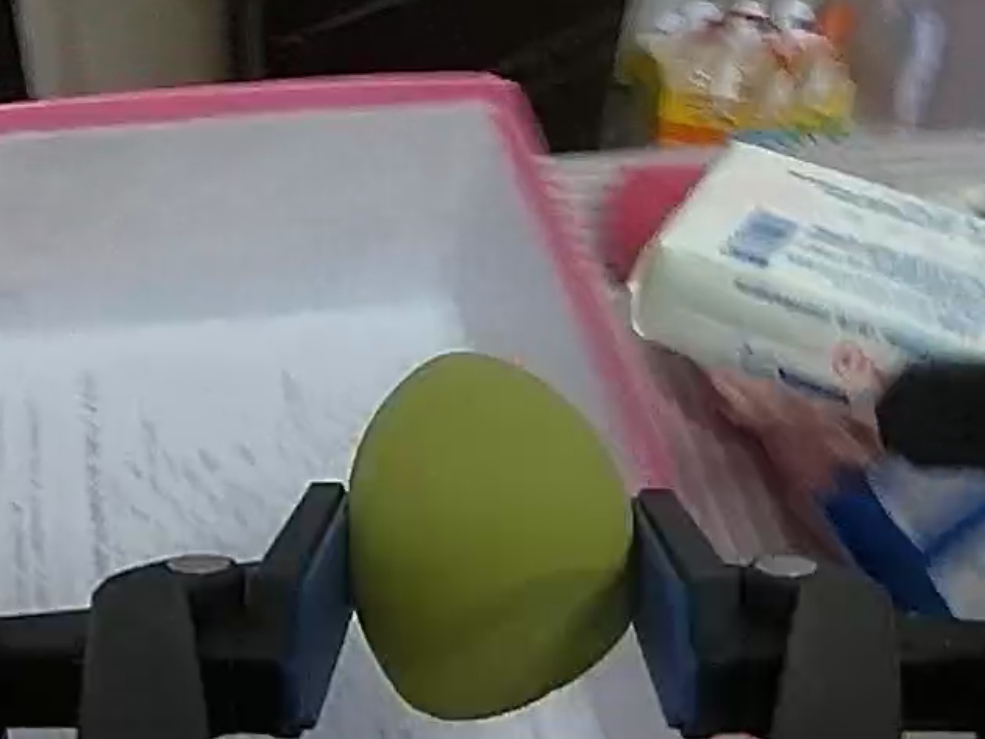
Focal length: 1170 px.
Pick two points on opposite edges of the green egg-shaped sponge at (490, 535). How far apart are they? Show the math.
Actual size: about 4.7 cm
Edge pixels: (486, 356), (495, 715)
Size in pixels = sqrt((495 - 486)^2 + (715 - 356)^2) = 359 px
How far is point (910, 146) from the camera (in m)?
0.575
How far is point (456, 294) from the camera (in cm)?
44.2
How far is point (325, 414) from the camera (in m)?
0.408
